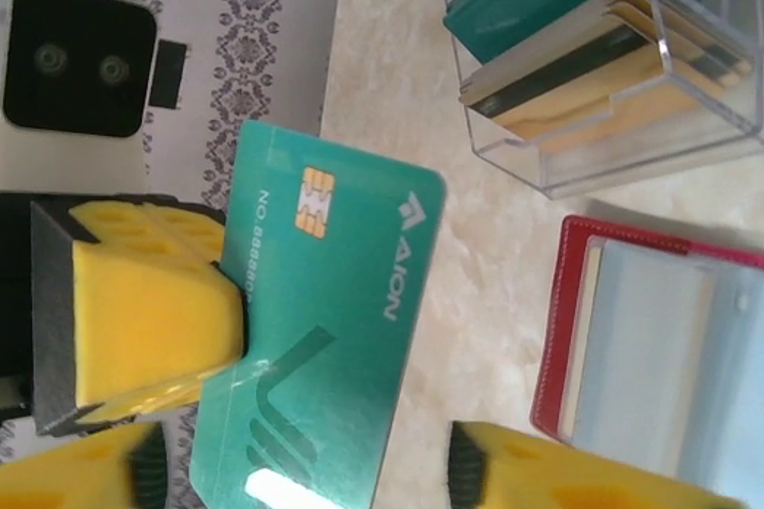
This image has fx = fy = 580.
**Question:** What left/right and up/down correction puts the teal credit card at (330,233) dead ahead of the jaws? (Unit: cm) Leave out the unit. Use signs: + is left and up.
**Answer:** (-0.3, 3.1)

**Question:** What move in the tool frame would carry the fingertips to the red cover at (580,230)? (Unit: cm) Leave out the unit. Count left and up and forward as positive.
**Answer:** (-12.2, -3.7, 16.1)

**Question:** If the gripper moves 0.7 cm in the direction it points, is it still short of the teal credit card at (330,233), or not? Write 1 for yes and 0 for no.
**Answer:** 1

